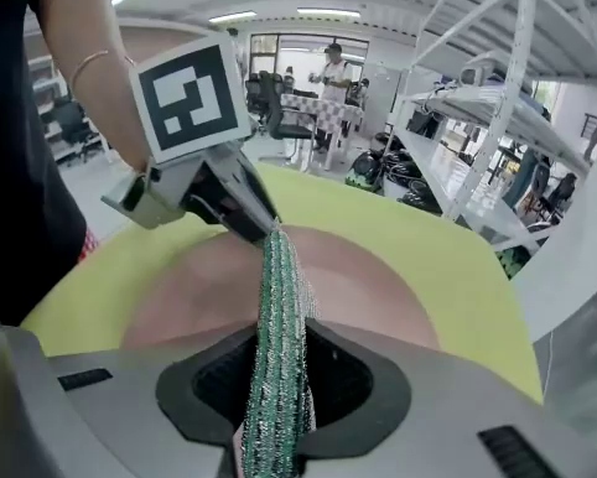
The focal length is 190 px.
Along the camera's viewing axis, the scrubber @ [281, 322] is 87 mm out.
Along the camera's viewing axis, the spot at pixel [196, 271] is 161 mm out.
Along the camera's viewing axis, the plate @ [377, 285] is 183 mm out.
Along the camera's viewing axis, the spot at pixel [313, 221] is 294 mm out.
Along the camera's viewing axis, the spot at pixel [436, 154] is 1206 mm out.
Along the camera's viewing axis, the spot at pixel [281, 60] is 3875 mm out.
